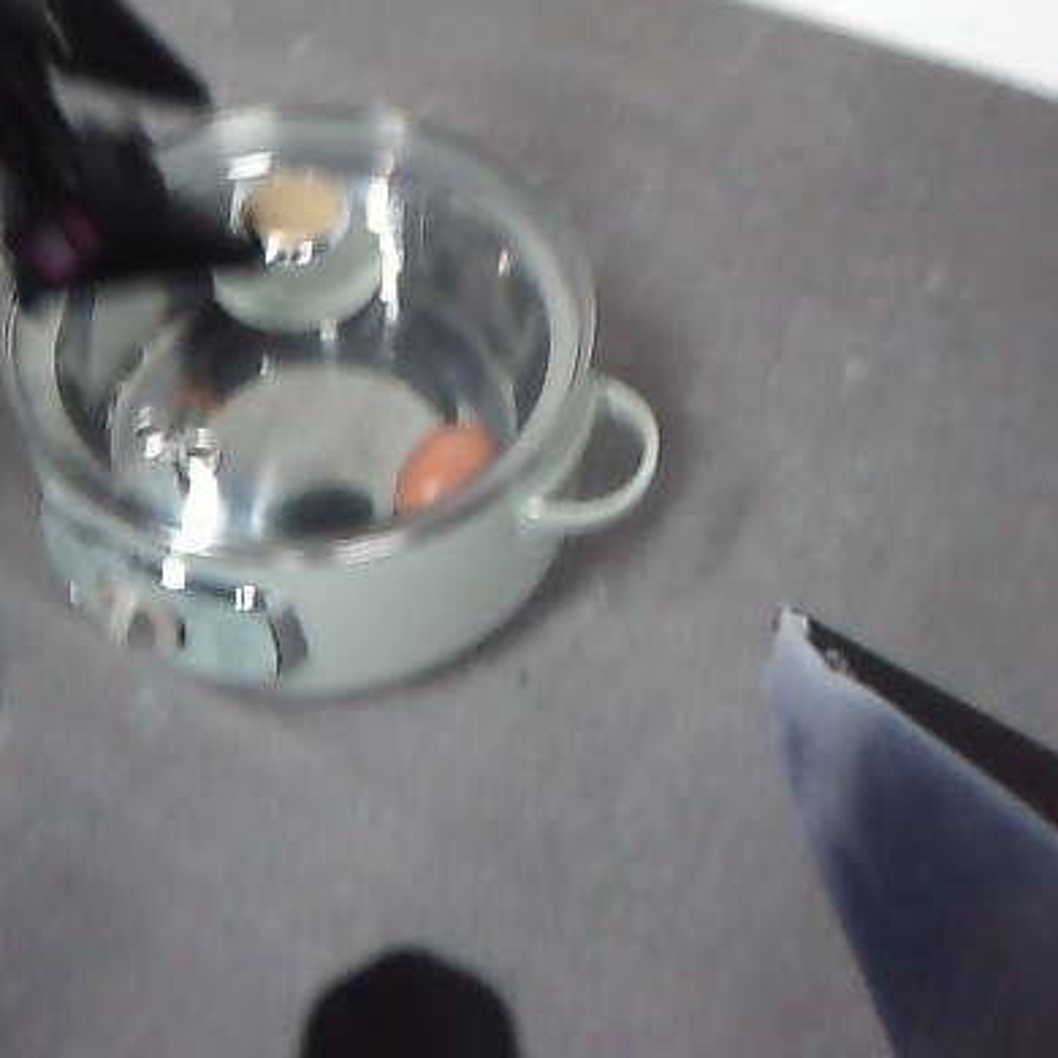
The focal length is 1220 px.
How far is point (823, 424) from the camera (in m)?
0.629
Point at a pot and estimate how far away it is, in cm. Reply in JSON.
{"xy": [305, 459], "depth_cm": 57.9}
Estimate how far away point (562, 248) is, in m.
0.523
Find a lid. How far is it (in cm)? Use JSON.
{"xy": [354, 392], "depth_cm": 60.2}
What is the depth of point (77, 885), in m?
0.496
